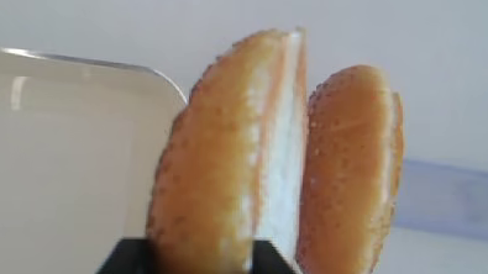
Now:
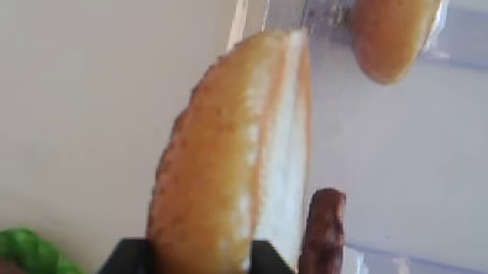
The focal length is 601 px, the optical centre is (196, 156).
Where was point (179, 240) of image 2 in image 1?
moved
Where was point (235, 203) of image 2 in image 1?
moved
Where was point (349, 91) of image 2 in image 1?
hidden
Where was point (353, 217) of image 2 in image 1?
out of view
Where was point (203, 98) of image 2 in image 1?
moved
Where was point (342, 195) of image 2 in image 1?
out of view
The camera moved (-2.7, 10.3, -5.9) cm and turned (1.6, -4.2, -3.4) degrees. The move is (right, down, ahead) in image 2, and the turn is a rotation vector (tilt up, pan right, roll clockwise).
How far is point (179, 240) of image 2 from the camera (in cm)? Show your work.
In image 1: it moved, so can't triangulate
Depth by eye ≈ 11.2 cm
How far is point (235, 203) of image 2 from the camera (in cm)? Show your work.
In image 1: it moved, so can't triangulate
Depth by eye ≈ 11.0 cm
